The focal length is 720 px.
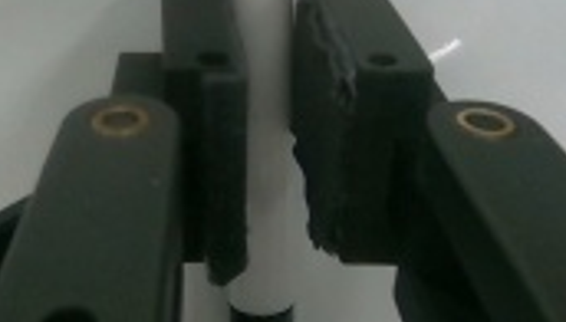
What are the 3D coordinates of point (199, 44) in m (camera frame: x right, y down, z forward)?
(-0.010, -0.014, 0.082)

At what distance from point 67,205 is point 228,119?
0.022m

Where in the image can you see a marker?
[255, 21]

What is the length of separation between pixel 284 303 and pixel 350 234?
2.7 centimetres

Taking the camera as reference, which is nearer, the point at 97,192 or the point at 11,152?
the point at 97,192

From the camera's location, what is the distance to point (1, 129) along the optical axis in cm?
10.0

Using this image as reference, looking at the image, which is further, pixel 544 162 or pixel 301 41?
pixel 301 41

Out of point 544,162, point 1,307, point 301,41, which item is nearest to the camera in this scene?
point 1,307

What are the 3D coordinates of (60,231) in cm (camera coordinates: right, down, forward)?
(-2.0, 0.6, 6.2)

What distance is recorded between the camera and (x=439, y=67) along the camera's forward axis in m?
0.120

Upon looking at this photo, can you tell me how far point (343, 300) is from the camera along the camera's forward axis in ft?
0.394

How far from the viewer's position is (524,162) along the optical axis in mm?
76

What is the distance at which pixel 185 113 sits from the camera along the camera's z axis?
0.266ft

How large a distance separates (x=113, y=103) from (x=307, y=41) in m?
0.029

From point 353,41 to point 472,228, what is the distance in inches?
1.06

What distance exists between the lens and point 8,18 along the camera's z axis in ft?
0.313

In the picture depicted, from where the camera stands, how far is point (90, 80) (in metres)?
0.102

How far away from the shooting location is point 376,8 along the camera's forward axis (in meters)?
0.092
